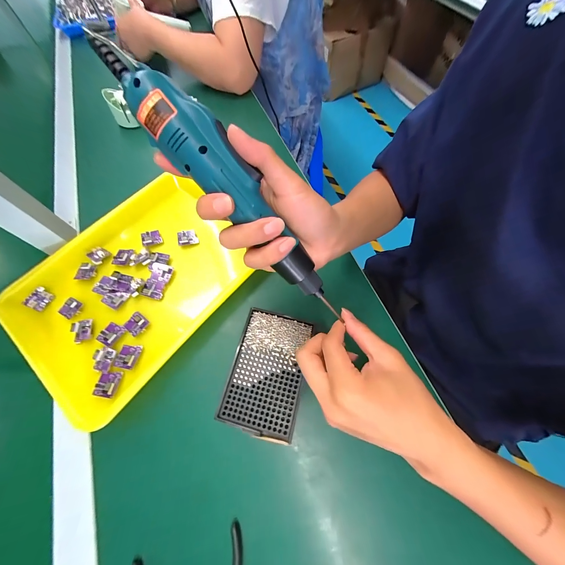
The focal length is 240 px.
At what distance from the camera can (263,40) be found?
564 millimetres

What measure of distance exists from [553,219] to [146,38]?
75.1 cm

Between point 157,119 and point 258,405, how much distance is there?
0.28m

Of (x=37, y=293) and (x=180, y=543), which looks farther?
(x=37, y=293)

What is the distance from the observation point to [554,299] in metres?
0.21

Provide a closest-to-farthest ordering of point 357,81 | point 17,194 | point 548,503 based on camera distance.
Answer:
point 548,503
point 17,194
point 357,81

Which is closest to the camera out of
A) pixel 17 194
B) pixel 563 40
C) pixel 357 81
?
pixel 563 40

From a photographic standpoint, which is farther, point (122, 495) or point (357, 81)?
point (357, 81)

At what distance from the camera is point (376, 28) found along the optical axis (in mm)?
1486

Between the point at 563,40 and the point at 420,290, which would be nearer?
the point at 563,40

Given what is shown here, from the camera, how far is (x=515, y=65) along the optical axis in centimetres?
18.5

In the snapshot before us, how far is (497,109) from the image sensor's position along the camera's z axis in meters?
0.20

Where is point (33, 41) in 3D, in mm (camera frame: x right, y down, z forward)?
(-1399, -1356, 1366)

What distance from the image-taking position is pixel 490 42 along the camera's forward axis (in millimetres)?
197

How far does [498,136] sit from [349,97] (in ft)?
6.07

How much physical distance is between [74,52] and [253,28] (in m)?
0.54

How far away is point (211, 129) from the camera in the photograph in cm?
16.7

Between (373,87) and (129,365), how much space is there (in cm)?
215.3

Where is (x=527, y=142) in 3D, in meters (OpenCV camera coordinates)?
(0.192, -0.110, 0.190)

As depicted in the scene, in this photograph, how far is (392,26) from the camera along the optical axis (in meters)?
1.54

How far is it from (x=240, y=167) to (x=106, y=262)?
31.3cm

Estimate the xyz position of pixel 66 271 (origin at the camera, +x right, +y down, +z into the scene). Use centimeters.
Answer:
(-32.2, -1.7, 36.3)

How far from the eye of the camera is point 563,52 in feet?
0.53
